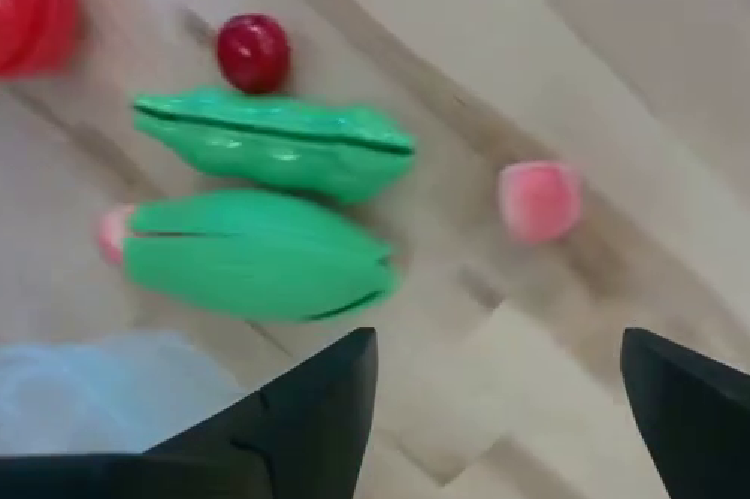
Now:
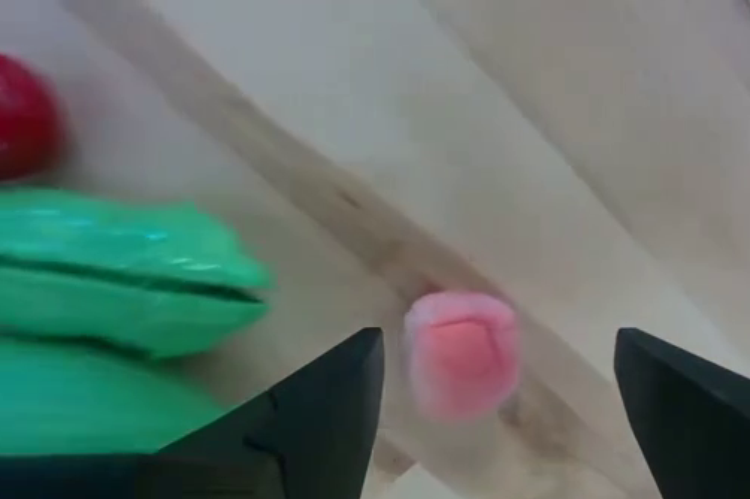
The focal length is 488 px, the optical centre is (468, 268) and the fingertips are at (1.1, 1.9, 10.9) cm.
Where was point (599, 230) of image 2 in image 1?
[639, 118]
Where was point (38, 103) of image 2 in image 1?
[278, 44]
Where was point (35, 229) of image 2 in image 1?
[277, 119]
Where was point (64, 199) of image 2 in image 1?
[295, 103]
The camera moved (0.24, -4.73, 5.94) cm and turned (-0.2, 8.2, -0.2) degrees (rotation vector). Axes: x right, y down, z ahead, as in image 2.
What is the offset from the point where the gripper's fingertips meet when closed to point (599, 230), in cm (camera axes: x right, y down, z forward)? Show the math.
Match in image 1: (639, 118)
Lens distortion: small
With the camera's turn undone = (639, 118) rotated by (0.2, -8.2, 0.2) degrees = (564, 122)
Shift in y = 122 - 230 = -108 px
Pixels from centre = 122 - 268 = -146 px
Depth = (focal length · move down - pixels from centre · move ahead) / shift = (488 · (-4.73) - (-146) · 5.94) / (-108) = (-2308.24 - (-867.24)) / (-108) = -1441 / (-108) = 13.3 cm
Right of the camera = (x - centre x) · depth / focal length = (599 - 468) · 13.3 / 488 = 3.6 cm
Down from the camera = (y - centre y) · depth / focal length = (230 - 268) · 13.3 / 488 = -1.0 cm
From the fingertips = (right, down, depth) - fingertips = (3.6, -1.0, 13.3) - (1.1, 1.9, 10.9) = (2.5, -2.9, 2.4) cm
Between the fingers? no
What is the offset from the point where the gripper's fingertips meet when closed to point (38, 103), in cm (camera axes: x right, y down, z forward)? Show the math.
Match in image 1: (278, 44)
Lens distortion: small
With the camera's turn undone = (278, 44) rotated by (0.2, -8.2, 0.2) degrees = (193, 25)
Shift in x = 193 - 38 = 155 px
Pixels from centre = 193 - 468 = -275 px
Depth = (focal length · move right - pixels from centre · move ahead) / shift = (488 · 0.24 - (-275) · 5.94) / 155 = (117.12 - (-1633.5)) / 155 = 1750.62 / 155 = 11.3 cm
Right of the camera ≈ -10.1 cm
Down from the camera ≈ -3.9 cm
From the fingertips = (right, down, depth) - fingertips = (-10.1, -3.9, 11.3) - (1.1, 1.9, 10.9) = (-11.2, -5.8, 0.4) cm
Between the fingers? no
